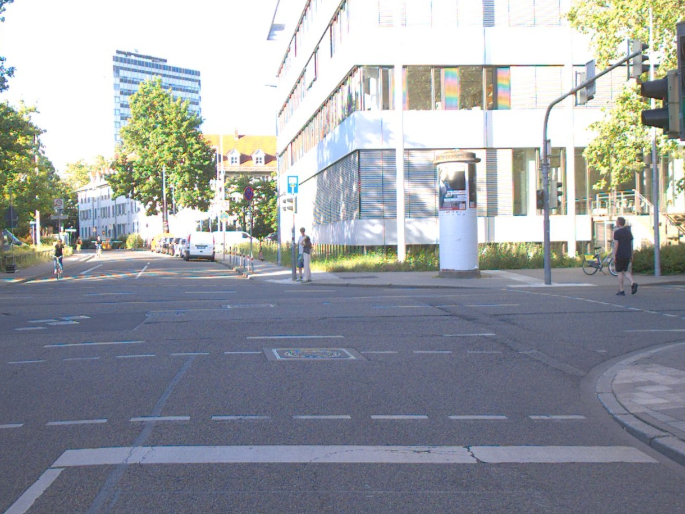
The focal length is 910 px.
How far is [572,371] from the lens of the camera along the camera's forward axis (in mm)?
10488

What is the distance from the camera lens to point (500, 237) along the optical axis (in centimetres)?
4315

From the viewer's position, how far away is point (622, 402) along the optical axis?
28.4 feet

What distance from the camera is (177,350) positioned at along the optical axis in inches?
480

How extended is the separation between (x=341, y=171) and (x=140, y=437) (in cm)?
4131

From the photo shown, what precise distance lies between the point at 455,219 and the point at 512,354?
19864mm

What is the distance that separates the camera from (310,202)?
62379 millimetres

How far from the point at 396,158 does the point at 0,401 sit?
34.6 m

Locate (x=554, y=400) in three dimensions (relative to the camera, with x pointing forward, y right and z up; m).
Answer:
(8.77, 2.01, -1.30)

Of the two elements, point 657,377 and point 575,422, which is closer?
point 575,422

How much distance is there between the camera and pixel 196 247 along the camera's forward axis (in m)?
57.6

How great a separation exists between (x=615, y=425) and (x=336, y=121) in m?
43.0

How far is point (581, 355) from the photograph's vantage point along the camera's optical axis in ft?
38.7

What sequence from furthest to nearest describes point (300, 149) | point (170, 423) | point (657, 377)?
point (300, 149) > point (657, 377) > point (170, 423)

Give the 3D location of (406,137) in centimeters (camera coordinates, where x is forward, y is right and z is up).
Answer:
(4247, 300, 532)

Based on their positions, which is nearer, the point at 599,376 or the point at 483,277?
the point at 599,376

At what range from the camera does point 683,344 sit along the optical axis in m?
12.7

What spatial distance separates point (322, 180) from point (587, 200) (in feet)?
57.6

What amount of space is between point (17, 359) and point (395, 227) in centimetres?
3138

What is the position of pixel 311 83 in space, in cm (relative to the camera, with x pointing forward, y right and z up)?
(6042, -209, 1106)

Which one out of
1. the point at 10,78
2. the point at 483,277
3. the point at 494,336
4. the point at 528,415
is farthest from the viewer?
the point at 10,78

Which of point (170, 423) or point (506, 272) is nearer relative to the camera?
point (170, 423)

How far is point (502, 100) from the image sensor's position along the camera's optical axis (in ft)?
142
